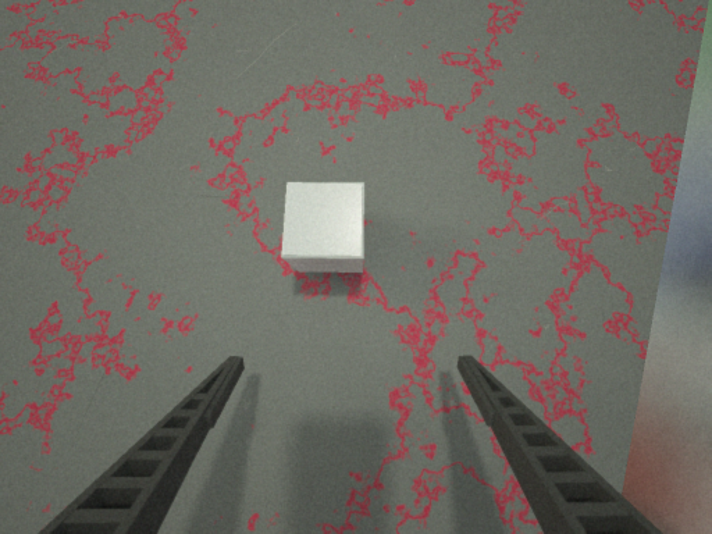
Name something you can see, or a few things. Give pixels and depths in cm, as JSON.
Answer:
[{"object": "cube", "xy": [324, 227], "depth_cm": 12.1}]

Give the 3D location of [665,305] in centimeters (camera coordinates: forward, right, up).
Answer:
(88.0, 100.1, -12.4)

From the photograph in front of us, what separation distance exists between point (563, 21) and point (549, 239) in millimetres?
158

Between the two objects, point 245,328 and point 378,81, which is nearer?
point 245,328

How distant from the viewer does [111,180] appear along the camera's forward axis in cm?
16.8

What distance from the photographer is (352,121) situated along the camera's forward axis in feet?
0.569

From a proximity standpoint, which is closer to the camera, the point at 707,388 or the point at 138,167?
the point at 138,167

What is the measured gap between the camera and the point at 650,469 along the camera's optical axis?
789mm

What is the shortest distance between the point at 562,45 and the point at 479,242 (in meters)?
0.153

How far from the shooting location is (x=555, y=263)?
0.502 feet

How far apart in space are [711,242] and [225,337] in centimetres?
148.9

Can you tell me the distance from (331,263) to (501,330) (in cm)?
9.8

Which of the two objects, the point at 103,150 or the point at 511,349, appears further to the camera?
the point at 103,150

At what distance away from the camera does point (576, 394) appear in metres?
0.139

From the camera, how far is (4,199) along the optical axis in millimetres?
167

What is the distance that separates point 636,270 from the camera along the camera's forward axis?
0.151 metres

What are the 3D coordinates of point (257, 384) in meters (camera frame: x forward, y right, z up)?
(0.143, -0.052, -0.062)

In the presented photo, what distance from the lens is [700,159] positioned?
3.211 feet
